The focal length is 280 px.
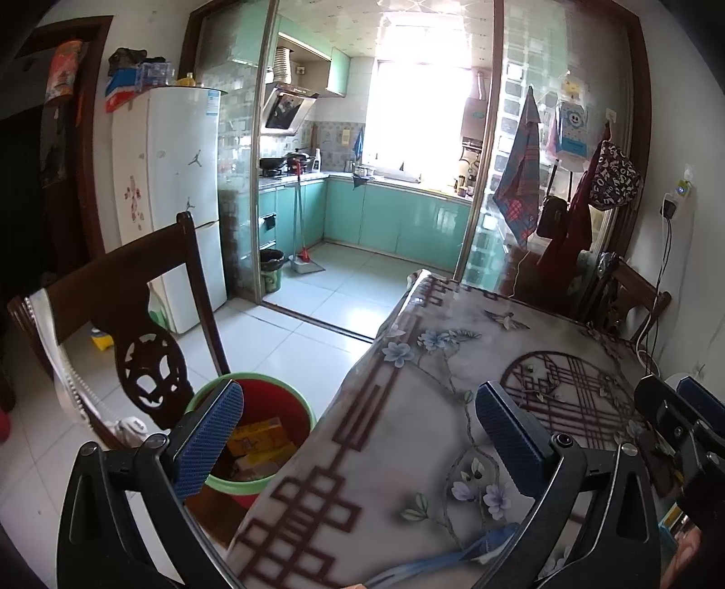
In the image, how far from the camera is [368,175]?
108.13 inches

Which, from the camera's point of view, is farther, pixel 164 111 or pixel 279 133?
pixel 279 133

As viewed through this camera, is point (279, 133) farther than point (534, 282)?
Yes

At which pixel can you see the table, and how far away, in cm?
[408,453], 32.0 cm

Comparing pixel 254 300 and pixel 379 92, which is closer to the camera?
pixel 254 300

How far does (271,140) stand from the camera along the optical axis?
7.856ft

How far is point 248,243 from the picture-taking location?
1.726 metres

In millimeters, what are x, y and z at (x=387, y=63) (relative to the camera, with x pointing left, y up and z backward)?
(-352, 2728, -2376)

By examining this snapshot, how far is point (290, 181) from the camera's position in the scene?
2.106 m

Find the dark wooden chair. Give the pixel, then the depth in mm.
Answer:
(136,326), 392 mm

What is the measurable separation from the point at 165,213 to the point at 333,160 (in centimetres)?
242.4

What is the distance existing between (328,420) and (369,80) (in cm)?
348.0

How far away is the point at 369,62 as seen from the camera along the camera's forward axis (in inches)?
95.02

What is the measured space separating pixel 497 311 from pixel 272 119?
2.542 metres

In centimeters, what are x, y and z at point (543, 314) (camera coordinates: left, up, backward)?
(-54.6, -4.9, -68.2)

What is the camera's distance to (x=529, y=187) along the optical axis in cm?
92.2

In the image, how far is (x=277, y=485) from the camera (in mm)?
269

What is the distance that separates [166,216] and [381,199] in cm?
199.6

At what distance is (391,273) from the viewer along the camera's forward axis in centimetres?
252.8
